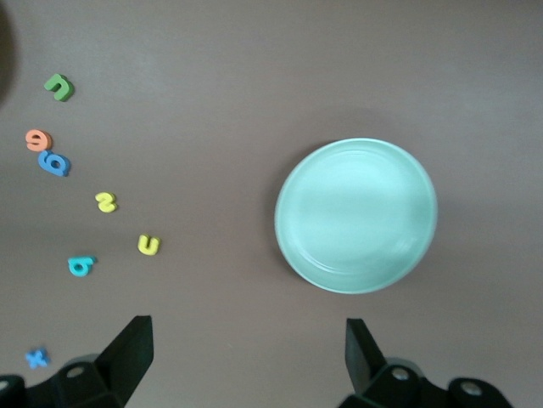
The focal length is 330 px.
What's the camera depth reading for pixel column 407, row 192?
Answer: 16.4 inches
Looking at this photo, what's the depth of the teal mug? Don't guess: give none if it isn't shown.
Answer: none
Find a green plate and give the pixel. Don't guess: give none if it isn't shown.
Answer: column 356, row 217
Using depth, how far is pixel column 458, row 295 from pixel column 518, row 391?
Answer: 7.6 inches
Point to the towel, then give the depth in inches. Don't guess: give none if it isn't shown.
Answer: none
